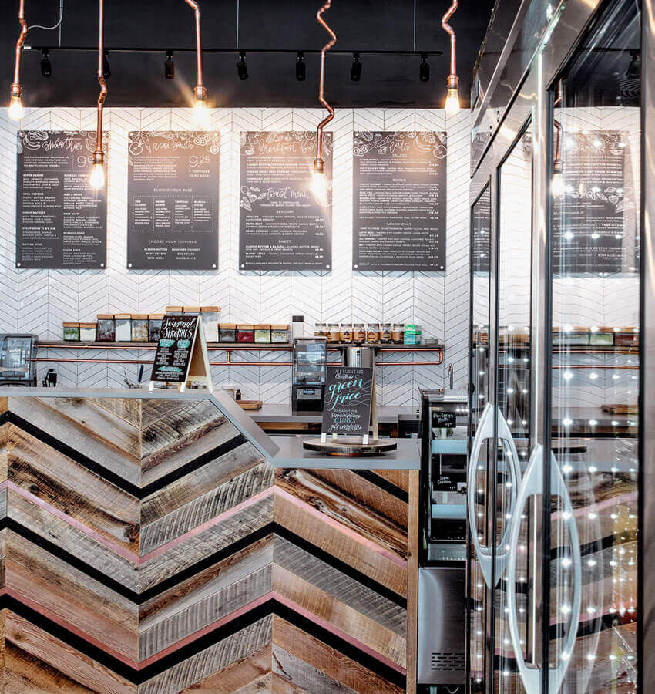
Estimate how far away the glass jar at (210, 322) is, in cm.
513.7
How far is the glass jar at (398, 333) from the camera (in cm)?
503.9
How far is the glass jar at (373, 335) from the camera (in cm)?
504.7
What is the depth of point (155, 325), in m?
5.055
